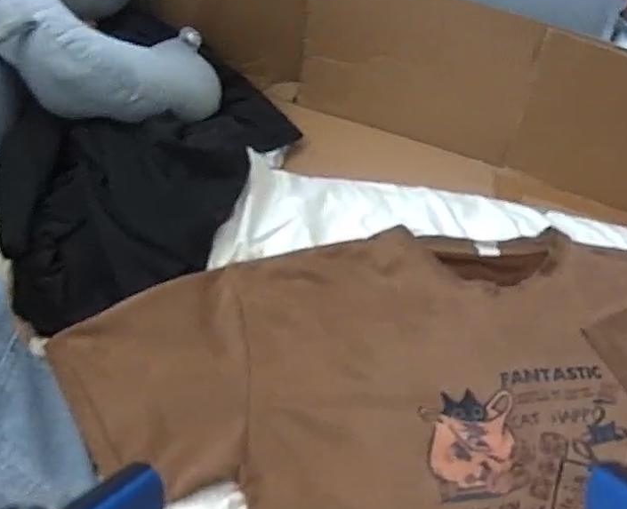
Ranking the surface at 401,32 and the surface at 372,292 by depth, the farther comes out as the surface at 401,32.
The surface at 392,176 has a depth from the camera of 80 cm.
Taking depth into account, the surface at 550,460 and the surface at 419,60 are 48 cm apart.
As the crow flies, the surface at 392,176 to the surface at 430,308 is 22 cm.
In camera coordinates, the surface at 419,60 has a depth of 77 cm.
The actual distance between the surface at 138,236 and the surface at 372,292 is close to 23 cm.
